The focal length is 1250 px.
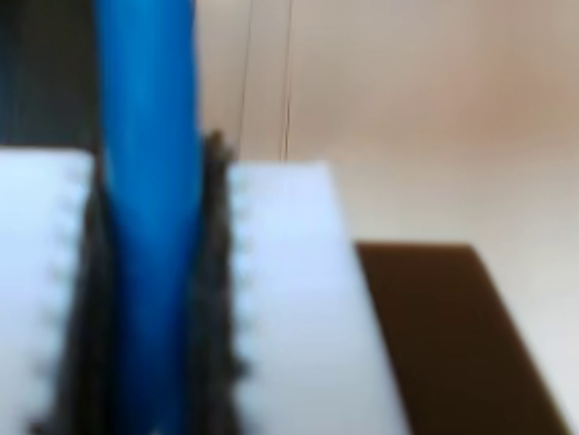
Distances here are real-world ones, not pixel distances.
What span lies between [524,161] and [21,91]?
3.066ft

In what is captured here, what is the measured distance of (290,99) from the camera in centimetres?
206.3

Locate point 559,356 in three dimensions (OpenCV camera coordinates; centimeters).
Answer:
(37.7, 19.4, 180.5)

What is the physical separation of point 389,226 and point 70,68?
0.677m

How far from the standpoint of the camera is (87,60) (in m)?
1.471

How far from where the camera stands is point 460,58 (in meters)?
2.067

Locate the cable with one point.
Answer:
(140, 109)

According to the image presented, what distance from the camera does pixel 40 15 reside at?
1.347 meters

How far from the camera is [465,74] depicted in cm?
205.0

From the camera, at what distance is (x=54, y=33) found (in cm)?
138.2

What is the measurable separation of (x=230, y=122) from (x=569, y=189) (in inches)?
21.33

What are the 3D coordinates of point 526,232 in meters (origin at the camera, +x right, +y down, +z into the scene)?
(0.351, 0.022, 1.903)

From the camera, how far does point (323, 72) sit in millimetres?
2081

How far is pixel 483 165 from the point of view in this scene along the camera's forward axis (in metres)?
1.966
